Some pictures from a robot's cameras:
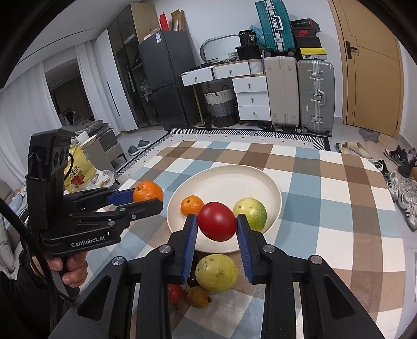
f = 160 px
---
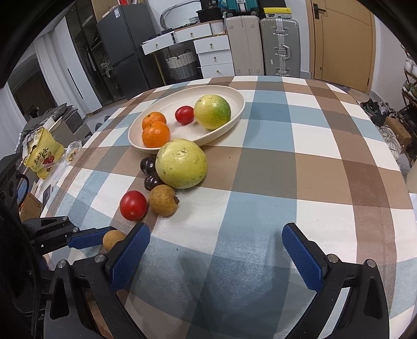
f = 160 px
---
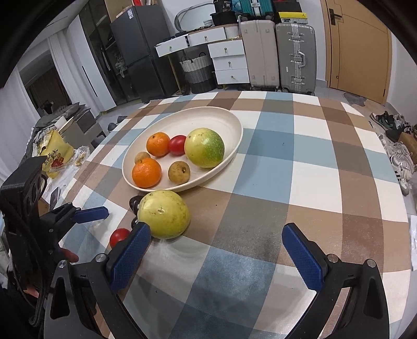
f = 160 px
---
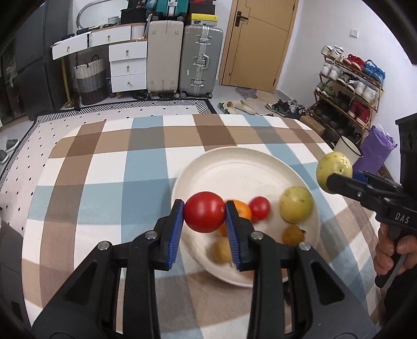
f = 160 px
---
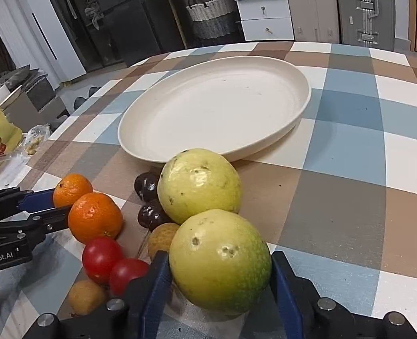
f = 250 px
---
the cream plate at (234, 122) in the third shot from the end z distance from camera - 237 mm
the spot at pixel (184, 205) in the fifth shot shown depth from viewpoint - 126 mm
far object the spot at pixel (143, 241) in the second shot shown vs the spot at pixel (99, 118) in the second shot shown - The spot at pixel (99, 118) in the second shot shown
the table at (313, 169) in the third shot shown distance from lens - 176 mm
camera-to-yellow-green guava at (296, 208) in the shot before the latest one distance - 160 mm
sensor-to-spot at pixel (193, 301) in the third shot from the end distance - 113 mm
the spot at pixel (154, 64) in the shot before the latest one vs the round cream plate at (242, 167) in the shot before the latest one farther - The spot at pixel (154, 64) in the shot before the latest one
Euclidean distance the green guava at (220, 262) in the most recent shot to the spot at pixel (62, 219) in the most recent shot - 146 mm
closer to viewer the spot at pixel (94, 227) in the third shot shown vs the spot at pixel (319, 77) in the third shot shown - The spot at pixel (94, 227) in the third shot shown
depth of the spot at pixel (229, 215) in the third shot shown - 164 mm
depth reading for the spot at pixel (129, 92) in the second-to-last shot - 1398 mm
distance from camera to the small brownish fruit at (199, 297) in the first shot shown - 148 mm
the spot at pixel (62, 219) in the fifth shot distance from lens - 171 mm
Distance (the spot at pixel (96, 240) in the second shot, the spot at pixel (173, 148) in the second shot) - 124 mm
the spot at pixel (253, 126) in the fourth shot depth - 361 mm
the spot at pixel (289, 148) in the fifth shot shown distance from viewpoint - 191 mm
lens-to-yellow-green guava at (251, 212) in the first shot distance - 205 mm
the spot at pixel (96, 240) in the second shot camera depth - 121 mm
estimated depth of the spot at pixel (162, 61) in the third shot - 1501 mm
